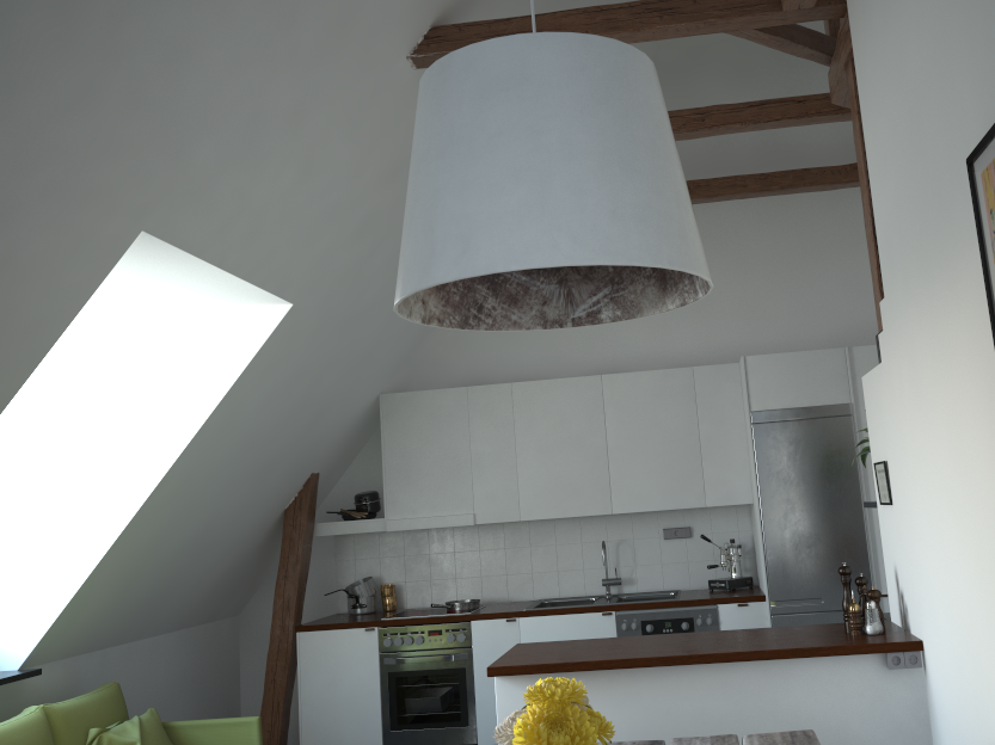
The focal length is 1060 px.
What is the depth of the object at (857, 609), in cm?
432.7
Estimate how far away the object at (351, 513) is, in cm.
725.6
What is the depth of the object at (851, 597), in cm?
441.6
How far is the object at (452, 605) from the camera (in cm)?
693.1
